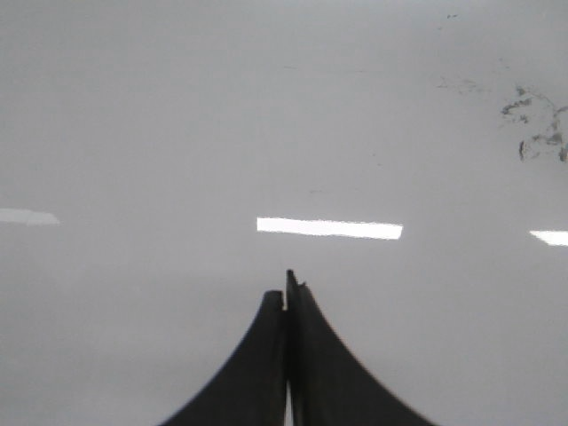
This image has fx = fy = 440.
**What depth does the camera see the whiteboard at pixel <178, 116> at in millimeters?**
346 mm.

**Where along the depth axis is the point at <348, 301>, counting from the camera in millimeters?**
327 mm.

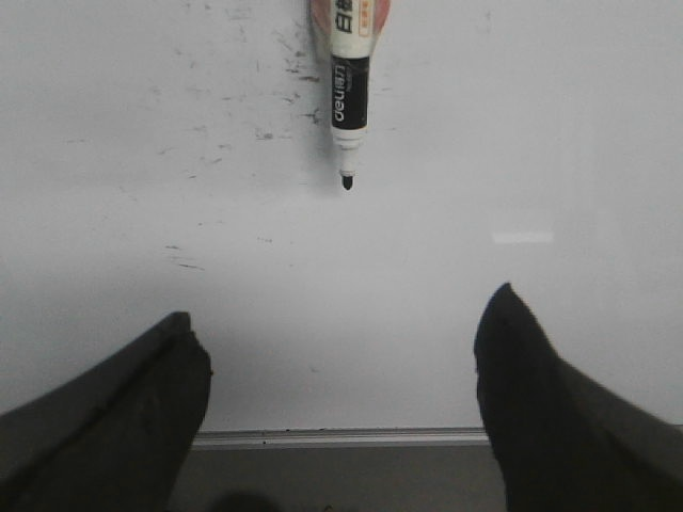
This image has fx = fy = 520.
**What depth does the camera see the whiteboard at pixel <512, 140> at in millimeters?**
238 mm.

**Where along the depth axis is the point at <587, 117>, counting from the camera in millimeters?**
232 mm.

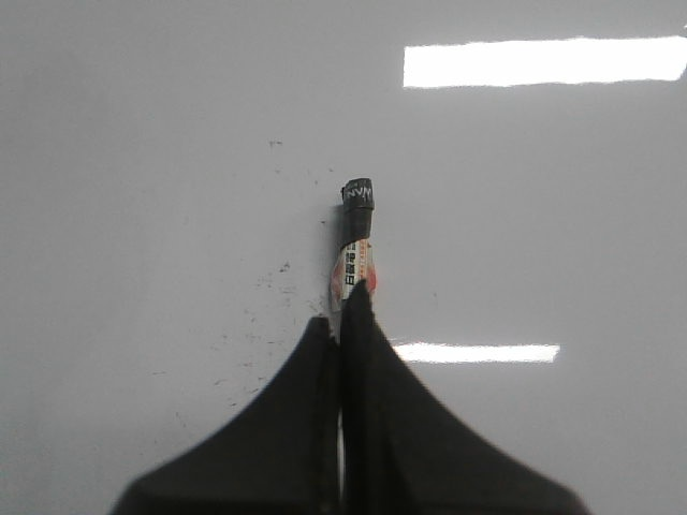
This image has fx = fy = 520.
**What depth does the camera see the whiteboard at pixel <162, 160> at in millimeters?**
373 mm.

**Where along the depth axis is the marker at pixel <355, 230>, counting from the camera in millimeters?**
297 mm.

